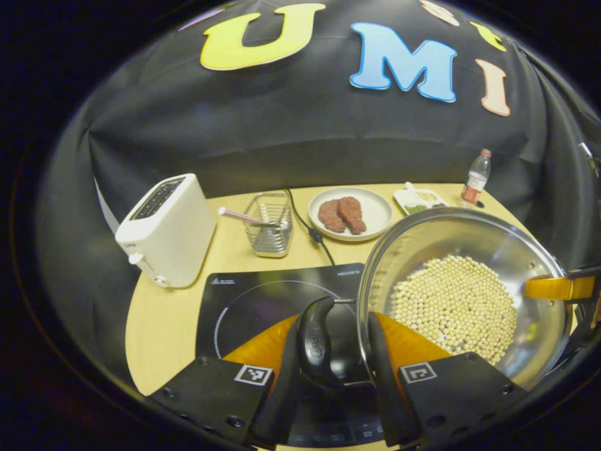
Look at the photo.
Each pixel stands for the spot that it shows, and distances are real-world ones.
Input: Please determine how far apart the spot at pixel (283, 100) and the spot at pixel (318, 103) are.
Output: Roughly 3.8 inches in a straight line.
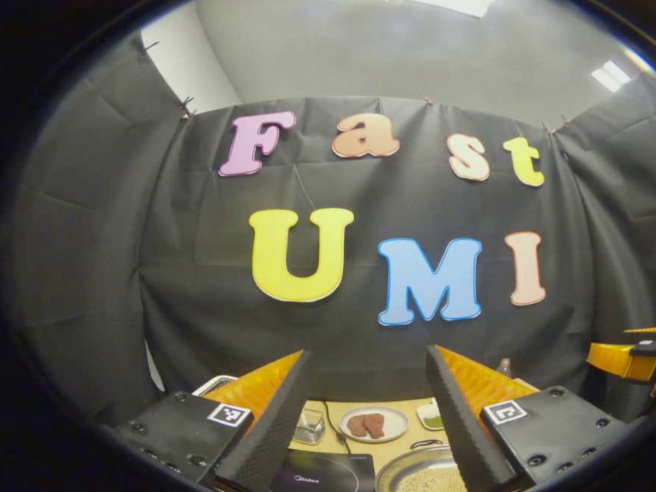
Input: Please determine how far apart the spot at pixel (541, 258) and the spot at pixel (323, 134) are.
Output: Roughly 44.1 inches in a straight line.
